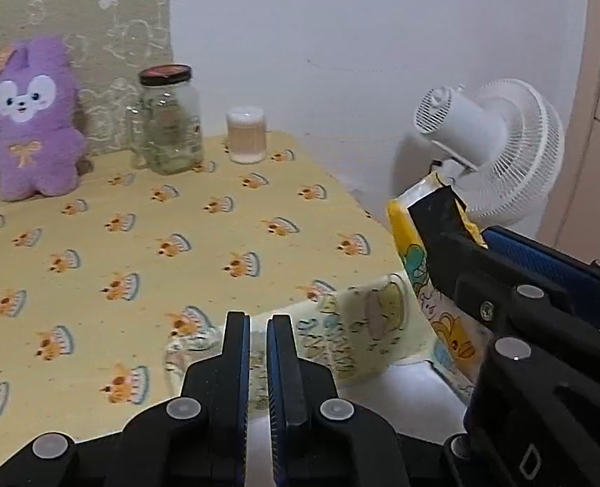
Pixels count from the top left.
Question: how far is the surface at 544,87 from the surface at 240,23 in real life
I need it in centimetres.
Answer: That's roughly 83.5 cm.

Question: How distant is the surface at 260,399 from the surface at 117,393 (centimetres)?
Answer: Best guess: 12.6 cm.

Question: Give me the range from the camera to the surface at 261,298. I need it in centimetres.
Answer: Around 37.2 cm.

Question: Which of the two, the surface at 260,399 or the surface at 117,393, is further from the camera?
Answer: The surface at 117,393 is further away.

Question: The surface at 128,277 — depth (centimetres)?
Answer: Looks like 38.4 cm.

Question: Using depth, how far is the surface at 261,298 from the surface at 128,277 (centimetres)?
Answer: I'd say 13.0 cm.

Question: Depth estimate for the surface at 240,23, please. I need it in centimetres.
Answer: It's about 59.1 cm away.

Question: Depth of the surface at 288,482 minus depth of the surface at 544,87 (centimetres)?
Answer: I'd say -88.2 cm.

